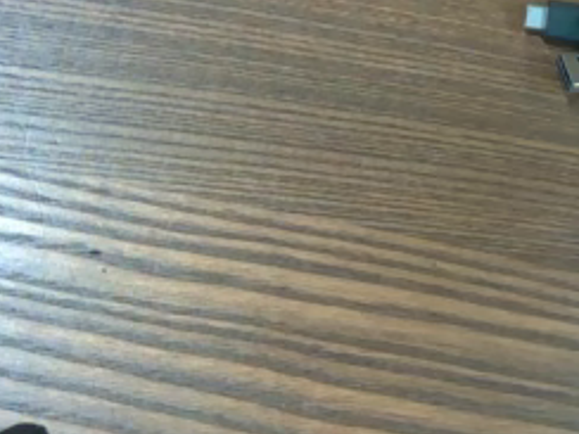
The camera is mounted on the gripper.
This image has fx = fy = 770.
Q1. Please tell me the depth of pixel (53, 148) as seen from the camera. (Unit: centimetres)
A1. Pixel (53, 148) lies at roughly 21.9 centimetres from the camera.

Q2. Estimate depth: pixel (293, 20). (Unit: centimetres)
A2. Pixel (293, 20) is at a depth of 22.9 centimetres.

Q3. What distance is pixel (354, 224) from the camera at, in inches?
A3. Along the camera's viewing axis, pixel (354, 224) is 8.6 inches out.

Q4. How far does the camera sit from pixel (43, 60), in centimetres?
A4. Pixel (43, 60) is at a depth of 22.3 centimetres.

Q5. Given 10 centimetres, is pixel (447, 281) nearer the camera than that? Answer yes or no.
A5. no

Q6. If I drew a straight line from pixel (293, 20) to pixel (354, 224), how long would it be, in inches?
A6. A straight line from pixel (293, 20) to pixel (354, 224) would be 2.5 inches long.

